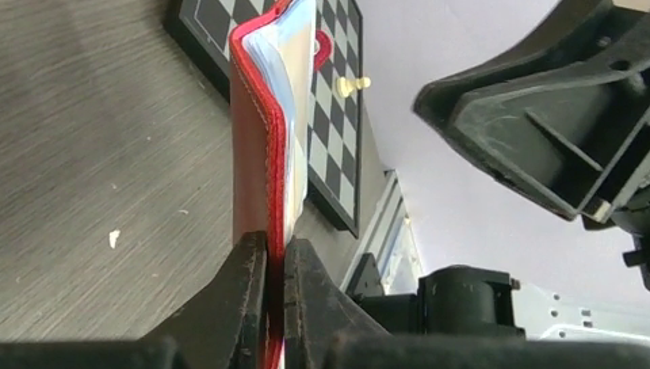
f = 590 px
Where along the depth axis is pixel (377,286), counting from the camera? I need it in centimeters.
I'd say 66.8 cm.
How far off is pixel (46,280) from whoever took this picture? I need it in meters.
Somewhere near 0.252 m.
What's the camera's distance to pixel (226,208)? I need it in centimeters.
Estimated at 40.4 cm.
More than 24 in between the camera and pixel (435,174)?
Yes
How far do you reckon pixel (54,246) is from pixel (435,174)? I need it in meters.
0.628 m
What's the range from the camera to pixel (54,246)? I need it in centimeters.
I'd estimate 25.9 cm.
